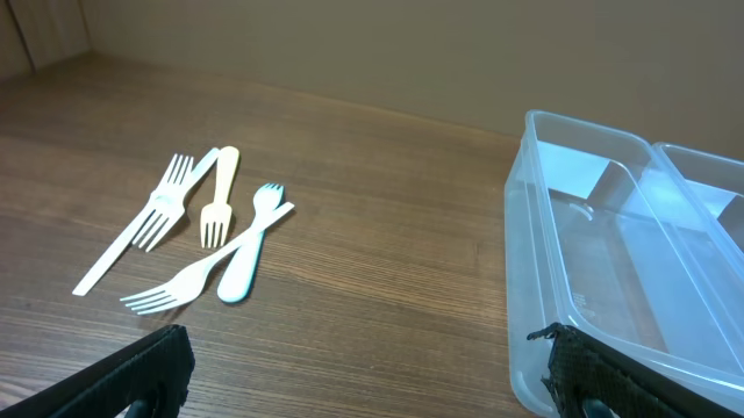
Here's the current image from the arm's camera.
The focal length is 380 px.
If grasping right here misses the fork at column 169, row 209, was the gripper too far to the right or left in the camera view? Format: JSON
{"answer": "right"}
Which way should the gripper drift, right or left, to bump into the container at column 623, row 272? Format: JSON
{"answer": "right"}
